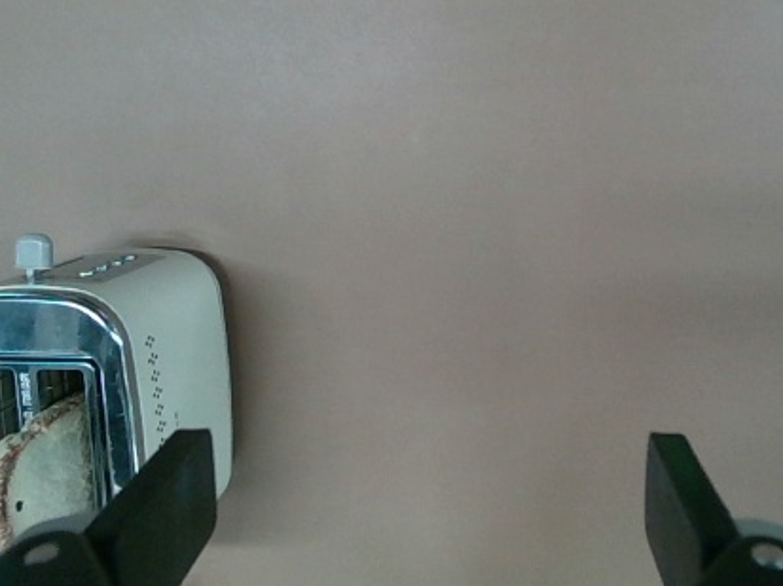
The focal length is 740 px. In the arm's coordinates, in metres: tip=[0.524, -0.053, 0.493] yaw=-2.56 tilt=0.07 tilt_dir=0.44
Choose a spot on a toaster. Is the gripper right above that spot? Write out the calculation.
Toaster: pixel (118, 332)
Going straight down, the gripper lands at: (504, 225)
Gap right in the image: about -0.266 m
Gap up in the image: about -0.052 m
Image right, in the arm's axes = (cos(yaw), sin(yaw)) = (cos(-2.56), sin(-2.56)) = (-0.836, -0.549)
Image up, in the arm's axes = (-sin(yaw), cos(yaw)) = (0.549, -0.836)
Move = gap right * image right + gap up * image up = -0.266 * (-0.836, -0.549) + (-0.052) * (0.549, -0.836) = (0.194, 0.190) m
Target = tip + move = (0.524, -0.053) + (0.194, 0.190) = (0.718, 0.137) m
Distance to move = sqrt(0.194^2 + 0.190^2) = 0.272 m
Lined up (within 0.02 m)? 0.272 >= 0.02, so no
